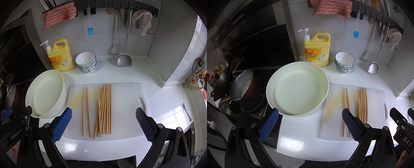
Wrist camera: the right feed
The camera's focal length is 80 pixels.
From the lens, the round white basin at x=327, y=82 is about 334 mm away.
A string stretched from the point at x=259, y=81 to the round white basin at x=327, y=82 would measure 362 mm.
Checking the point at x=323, y=32 against the point at x=263, y=54, the one with less depth is the point at x=323, y=32.
The point at x=302, y=22 lies at roughly 326 mm from the camera.
Going straight from the point at x=263, y=54 to the point at x=302, y=22 covers 329 mm.
